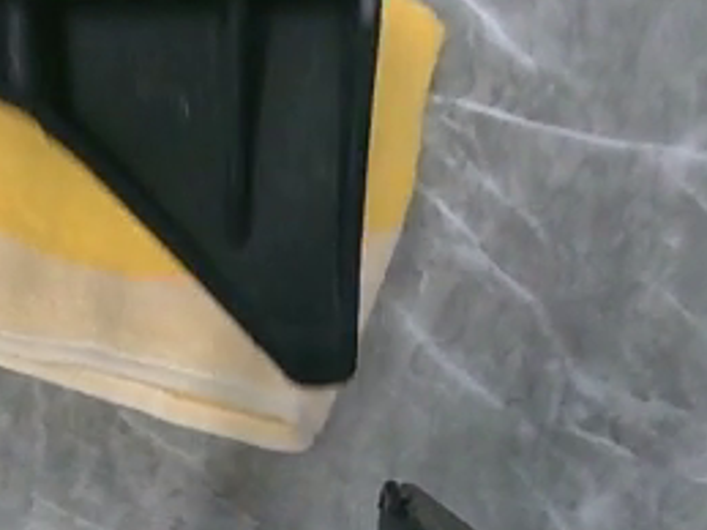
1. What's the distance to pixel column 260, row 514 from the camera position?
10.9 inches
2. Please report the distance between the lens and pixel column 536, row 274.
11.9 inches
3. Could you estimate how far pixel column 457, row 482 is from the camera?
11.2 inches
